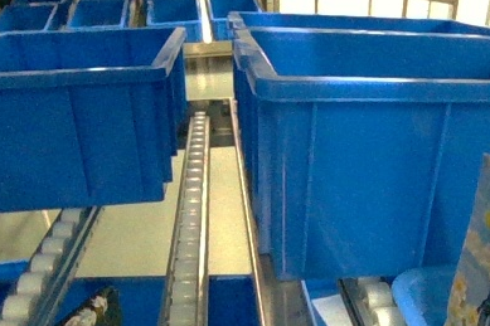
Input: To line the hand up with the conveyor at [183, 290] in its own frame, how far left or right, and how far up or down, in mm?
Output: 106 millimetres to the left / 244 millimetres down.
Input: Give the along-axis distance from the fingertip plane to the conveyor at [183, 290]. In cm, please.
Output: ~27.7 centimetres.
